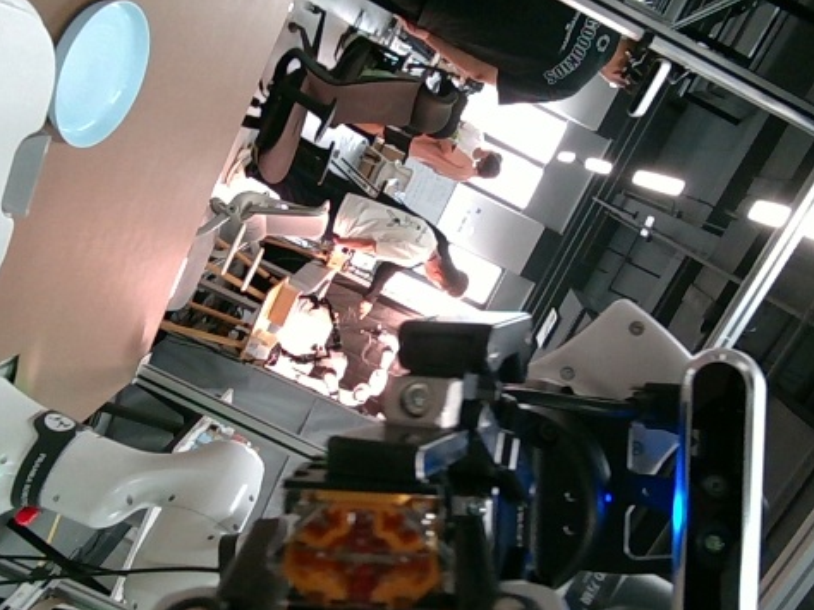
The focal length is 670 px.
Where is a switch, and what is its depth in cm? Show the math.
Pixel: (361, 543)
Edge pixels: (286, 545), (439, 554)
Span in the image = sqrt((439 - 286)^2 + (554 - 545)^2) = 153 px
Physical span ≈ 3.0 cm
Depth = focal length * physical span / span in the image = 670 * 3.0 / 153 = 13.1 cm
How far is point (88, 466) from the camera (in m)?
0.844
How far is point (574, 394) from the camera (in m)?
0.271
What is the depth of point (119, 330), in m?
1.311
